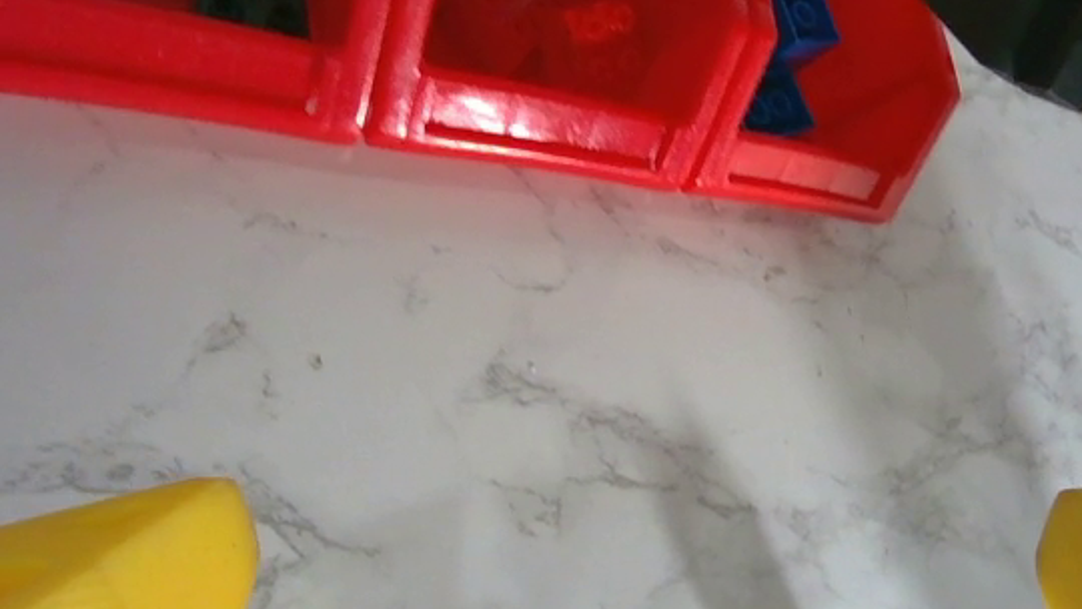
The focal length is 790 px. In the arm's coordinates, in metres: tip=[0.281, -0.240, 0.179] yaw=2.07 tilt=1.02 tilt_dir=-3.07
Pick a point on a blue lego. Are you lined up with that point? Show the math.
Blue lego: pixel (808, 29)
Going straight down, the gripper lands at: (320, 555)
Gap right in the image ≈ 0.166 m
Gap up in the image ≈ 0.231 m
Image right, in the arm's axes = (cos(yaw), sin(yaw)) = (cos(2.07), sin(2.07)) = (-0.479, 0.878)
Image up, in the arm's axes = (-sin(yaw), cos(yaw)) = (-0.878, -0.479)
Move = gap right * image right + gap up * image up = 0.166 * (-0.479, 0.878) + 0.231 * (-0.878, -0.479) = (-0.282, 0.035) m
Goal = tip + move = (0.281, -0.240) + (-0.282, 0.035) = (-0.001, -0.205) m
Length of the move = sqrt((-0.282)^2 + 0.035^2) = 0.284 m
Lined up (within 0.02 m)? 0.284 >= 0.02, so no
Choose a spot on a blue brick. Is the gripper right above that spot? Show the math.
Blue brick: pixel (776, 113)
Going straight down, the gripper lands at: (320, 555)
Gap right in the image ≈ 0.160 m
Gap up in the image ≈ 0.193 m
Image right, in the arm's axes = (cos(yaw), sin(yaw)) = (cos(2.07), sin(2.07)) = (-0.479, 0.878)
Image up, in the arm's axes = (-sin(yaw), cos(yaw)) = (-0.878, -0.479)
Move = gap right * image right + gap up * image up = 0.160 * (-0.479, 0.878) + 0.193 * (-0.878, -0.479) = (-0.246, 0.048) m
Goal = tip + move = (0.281, -0.240) + (-0.246, 0.048) = (0.035, -0.192) m
Length of the move = sqrt((-0.246)^2 + 0.048^2) = 0.251 m
Lined up (within 0.02 m)? 0.251 >= 0.02, so no
